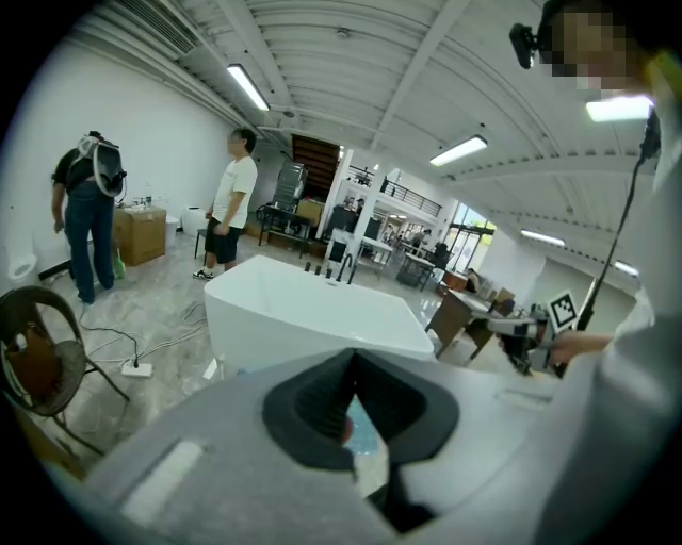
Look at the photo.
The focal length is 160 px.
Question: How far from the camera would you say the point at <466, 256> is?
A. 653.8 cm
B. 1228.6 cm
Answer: A

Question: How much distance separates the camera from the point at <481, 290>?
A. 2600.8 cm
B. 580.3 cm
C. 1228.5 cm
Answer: B

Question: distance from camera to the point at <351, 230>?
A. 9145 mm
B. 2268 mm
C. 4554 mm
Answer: C

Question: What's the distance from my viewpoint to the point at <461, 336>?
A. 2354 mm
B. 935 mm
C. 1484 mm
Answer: A

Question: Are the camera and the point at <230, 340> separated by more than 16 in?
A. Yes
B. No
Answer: A

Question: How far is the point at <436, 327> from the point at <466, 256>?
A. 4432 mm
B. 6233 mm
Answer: B

